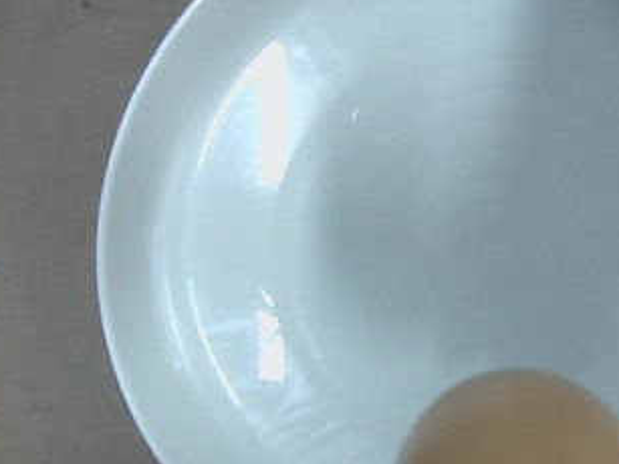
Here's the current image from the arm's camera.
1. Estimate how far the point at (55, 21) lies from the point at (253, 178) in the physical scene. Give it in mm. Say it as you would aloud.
Fifty-six millimetres.
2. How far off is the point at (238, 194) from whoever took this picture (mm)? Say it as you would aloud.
Two hundred twenty-one millimetres.
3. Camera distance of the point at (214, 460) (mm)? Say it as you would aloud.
Two hundred thirty-five millimetres.
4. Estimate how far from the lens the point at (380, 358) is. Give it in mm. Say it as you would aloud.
Two hundred thirty-two millimetres.
